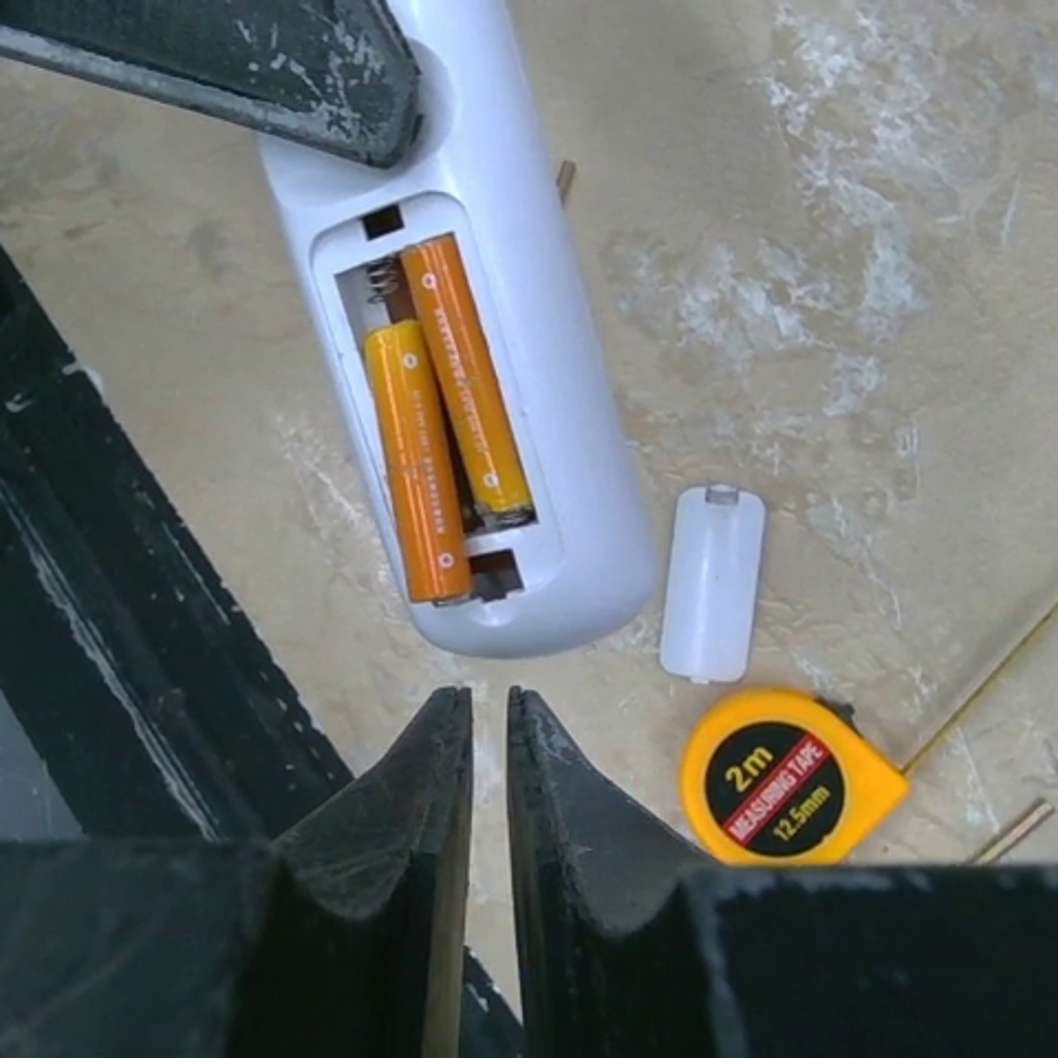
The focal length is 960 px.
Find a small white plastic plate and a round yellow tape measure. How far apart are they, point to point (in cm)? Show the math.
Small white plastic plate: pixel (717, 545), depth ≈ 29.8 cm
Round yellow tape measure: pixel (794, 787), depth ≈ 28.1 cm
Gap across the image ≈ 7.4 cm
Depth gap = 29.8 − 28.1 = 1.7 cm
Straight-line distance = √(gap across the image² + depth gap²) = √(7.4² + 1.7²) = 7.6 cm
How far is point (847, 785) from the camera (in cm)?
27.7
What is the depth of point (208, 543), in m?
0.357
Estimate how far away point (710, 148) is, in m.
0.305
